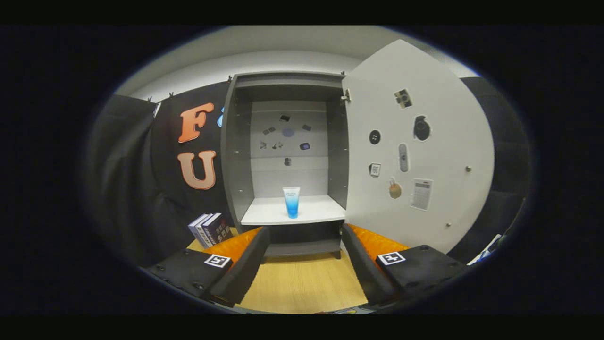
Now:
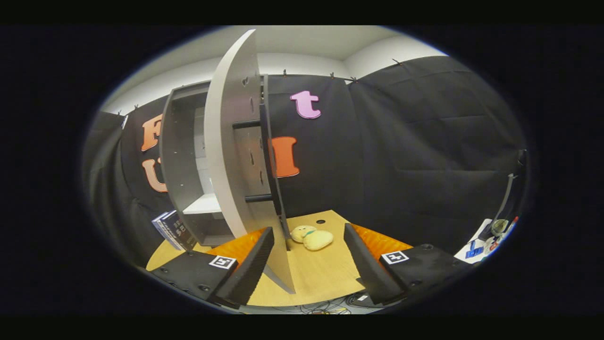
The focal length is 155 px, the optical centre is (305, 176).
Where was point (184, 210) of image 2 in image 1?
[242, 220]
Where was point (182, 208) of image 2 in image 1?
[240, 216]
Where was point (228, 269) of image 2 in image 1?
on the gripper
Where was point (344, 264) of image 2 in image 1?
hidden
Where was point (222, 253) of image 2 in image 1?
on the gripper
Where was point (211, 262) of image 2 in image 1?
on the gripper
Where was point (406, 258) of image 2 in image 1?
on the gripper
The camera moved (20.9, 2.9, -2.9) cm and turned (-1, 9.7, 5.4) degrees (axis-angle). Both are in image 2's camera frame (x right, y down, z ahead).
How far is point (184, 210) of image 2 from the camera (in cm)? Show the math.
Match in image 1: (242, 220)
Lens distortion: too large to triangulate
Depth by eye: about 47.1 cm
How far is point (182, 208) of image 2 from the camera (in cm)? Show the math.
Match in image 1: (240, 216)
Lens distortion: too large to triangulate
Depth by eye: about 46.3 cm
